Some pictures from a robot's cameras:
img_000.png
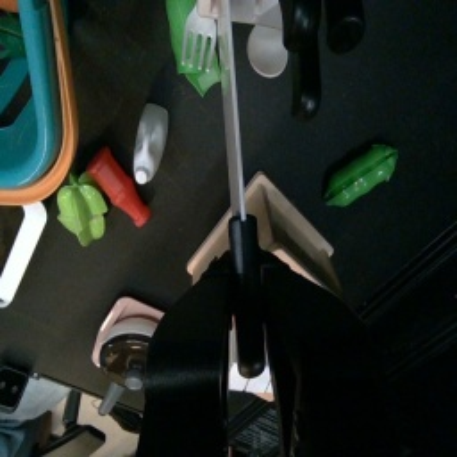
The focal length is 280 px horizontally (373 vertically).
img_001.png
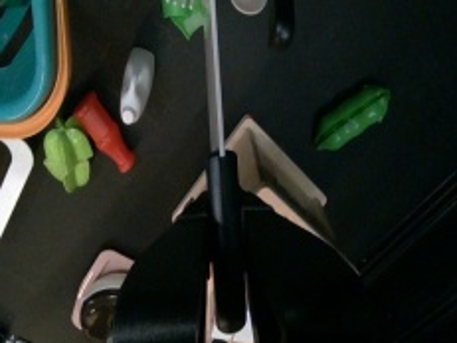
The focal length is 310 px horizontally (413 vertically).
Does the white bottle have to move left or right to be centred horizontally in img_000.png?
Right.
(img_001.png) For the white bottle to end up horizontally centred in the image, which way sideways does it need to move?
Right.
